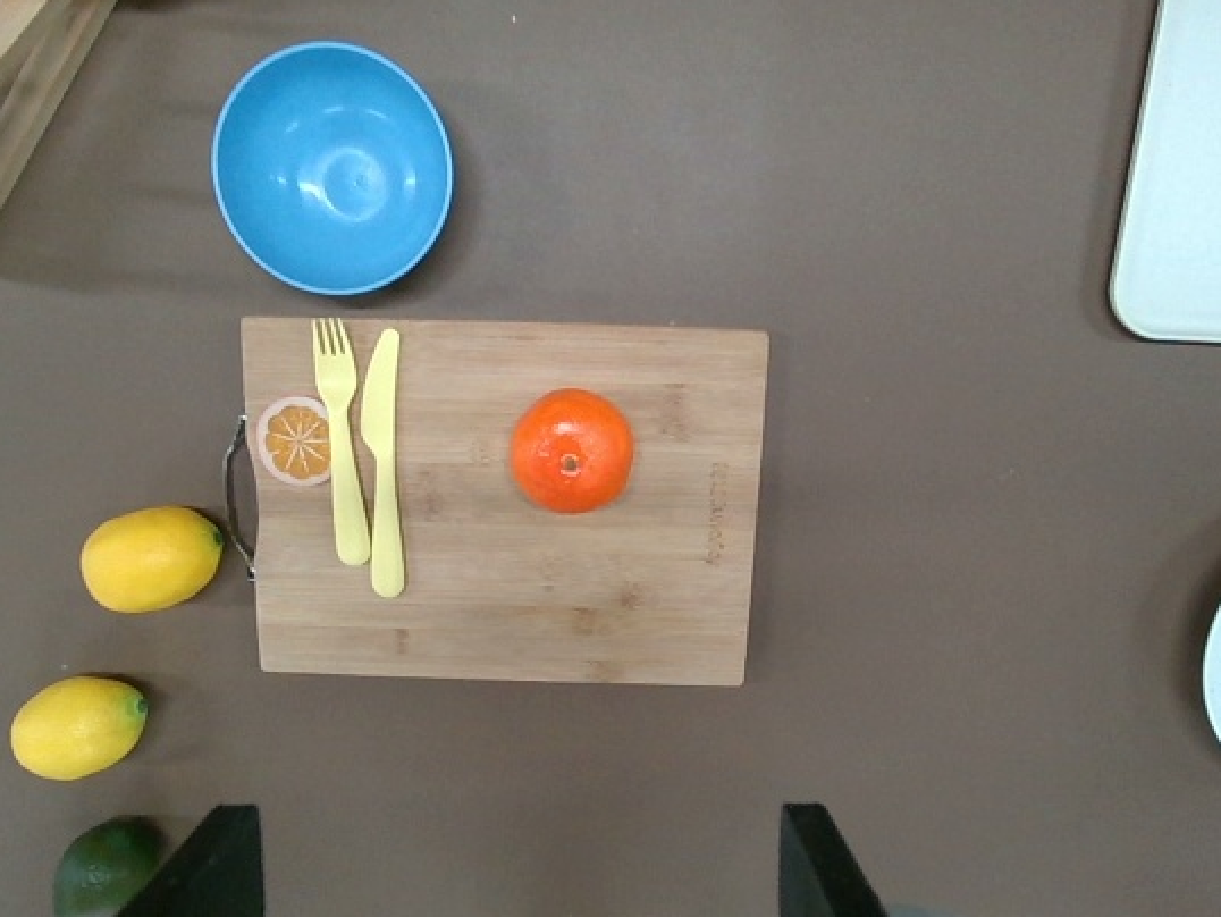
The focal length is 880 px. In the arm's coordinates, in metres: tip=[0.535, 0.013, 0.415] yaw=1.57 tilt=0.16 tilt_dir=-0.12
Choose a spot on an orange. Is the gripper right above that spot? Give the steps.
Orange: pixel (575, 441)
Spot straight below the gripper: (572, 447)
Offset right in the image: about 0.002 m
Offset up in the image: about 0.003 m
Image right, in the arm's axes = (cos(yaw), sin(yaw)) = (cos(1.57), sin(1.57)) = (0.001, 1.000)
Image up, in the arm's axes = (-sin(yaw), cos(yaw)) = (-1.000, 0.001)
Move = offset right * image right + offset up * image up = 0.002 * (0.001, 1.000) + 0.003 * (-1.000, 0.001) = (-0.003, 0.002) m
New position = tip + move = (0.535, 0.013) + (-0.003, 0.002) = (0.532, 0.015) m
Length of the move = sqrt((-0.003)^2 + 0.002^2) = 0.004 m
Lined up (within 0.02 m)? 0.004 < 0.02, so yes
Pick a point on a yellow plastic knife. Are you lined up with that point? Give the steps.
Yellow plastic knife: pixel (377, 407)
Spot straight below the gripper: (572, 447)
Offset right in the image: about -0.124 m
Offset up in the image: about 0.017 m
Image right, in the arm's axes = (cos(yaw), sin(yaw)) = (cos(1.57), sin(1.57)) = (0.001, 1.000)
Image up, in the arm's axes = (-sin(yaw), cos(yaw)) = (-1.000, 0.001)
Move = offset right * image right + offset up * image up = -0.124 * (0.001, 1.000) + 0.017 * (-1.000, 0.001) = (-0.017, -0.124) m
New position = tip + move = (0.535, 0.013) + (-0.017, -0.124) = (0.518, -0.111) m
Length of the move = sqrt((-0.017)^2 + (-0.124)^2) = 0.125 m
Lined up (within 0.02 m)? 0.125 >= 0.02, so no
